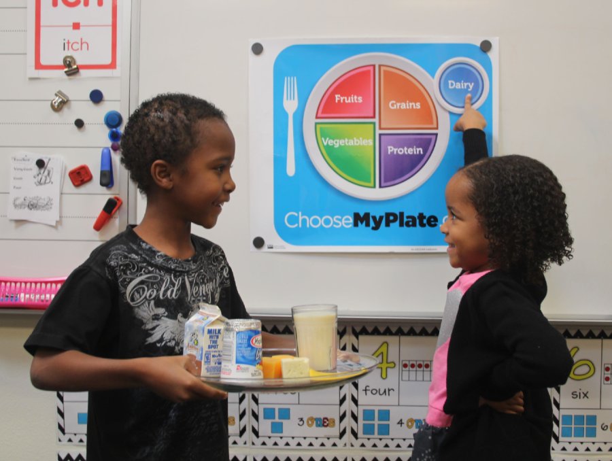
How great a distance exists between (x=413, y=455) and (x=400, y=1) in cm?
109

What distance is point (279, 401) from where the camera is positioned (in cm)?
146

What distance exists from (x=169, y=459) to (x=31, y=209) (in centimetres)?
92

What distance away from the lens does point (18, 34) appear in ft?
4.92

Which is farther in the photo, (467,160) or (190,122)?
(467,160)

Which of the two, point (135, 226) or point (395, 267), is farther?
point (395, 267)

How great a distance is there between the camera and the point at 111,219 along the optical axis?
1.49m

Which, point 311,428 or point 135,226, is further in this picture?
point 311,428

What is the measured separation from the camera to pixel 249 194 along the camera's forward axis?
4.80 ft

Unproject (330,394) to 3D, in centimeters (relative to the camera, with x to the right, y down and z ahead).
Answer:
(6, 43, 145)

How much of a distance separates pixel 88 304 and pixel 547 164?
1.16 metres

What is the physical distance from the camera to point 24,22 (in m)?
1.50

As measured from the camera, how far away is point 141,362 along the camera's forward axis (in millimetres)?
762

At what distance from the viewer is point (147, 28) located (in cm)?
147

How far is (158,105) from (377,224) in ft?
2.26

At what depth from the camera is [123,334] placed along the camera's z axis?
0.86m

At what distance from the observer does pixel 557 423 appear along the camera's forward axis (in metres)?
1.43

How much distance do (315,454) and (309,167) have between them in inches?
29.6

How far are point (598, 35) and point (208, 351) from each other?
1.27 m

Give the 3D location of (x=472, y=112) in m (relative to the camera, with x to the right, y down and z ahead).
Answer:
(0.42, -0.30, 1.41)

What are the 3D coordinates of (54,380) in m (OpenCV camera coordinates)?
(-0.36, 0.21, 0.79)
